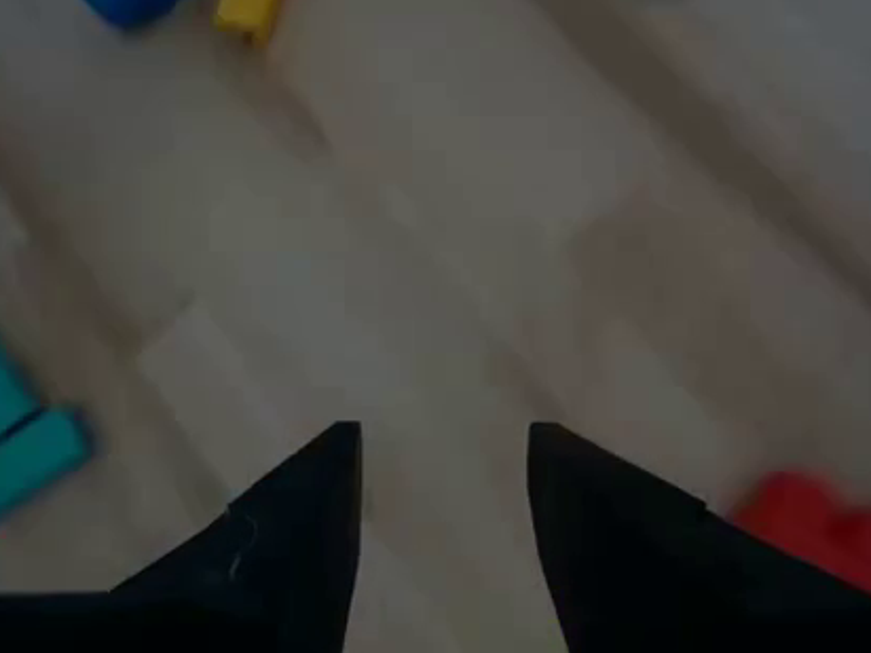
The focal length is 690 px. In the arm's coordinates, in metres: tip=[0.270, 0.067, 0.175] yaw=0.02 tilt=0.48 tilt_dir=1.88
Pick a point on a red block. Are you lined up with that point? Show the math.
Red block: pixel (823, 529)
Going straight down, the gripper lands at: (473, 418)
Offset right in the picture ~ 0.127 m
Offset up in the picture ~ -0.040 m
Picture right, in the arm's axes = (cos(yaw), sin(yaw)) = (cos(0.02), sin(0.02)) = (1.000, 0.020)
Picture up, in the arm's axes = (-sin(yaw), cos(yaw)) = (-0.020, 1.000)
Move = offset right * picture right + offset up * picture up = 0.127 * (1.000, 0.020) + (-0.040) * (-0.020, 1.000) = (0.128, -0.037) m
Goal = tip + move = (0.270, 0.067) + (0.128, -0.037) = (0.398, 0.030) m
Length of the move = sqrt(0.128**2 + (-0.037)**2) = 0.133 m
Lined up (within 0.02 m)? 0.133 >= 0.02, so no
